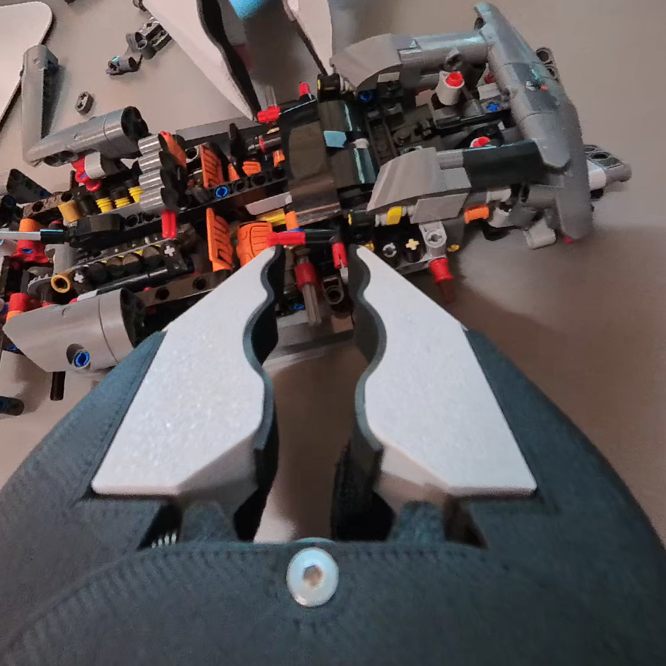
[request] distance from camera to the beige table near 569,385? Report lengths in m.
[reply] 0.147 metres
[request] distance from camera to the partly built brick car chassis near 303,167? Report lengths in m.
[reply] 0.141 metres
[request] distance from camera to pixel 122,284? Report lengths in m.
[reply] 0.158 metres
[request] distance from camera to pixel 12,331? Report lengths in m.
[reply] 0.141 metres
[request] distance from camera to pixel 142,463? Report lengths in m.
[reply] 0.067 metres
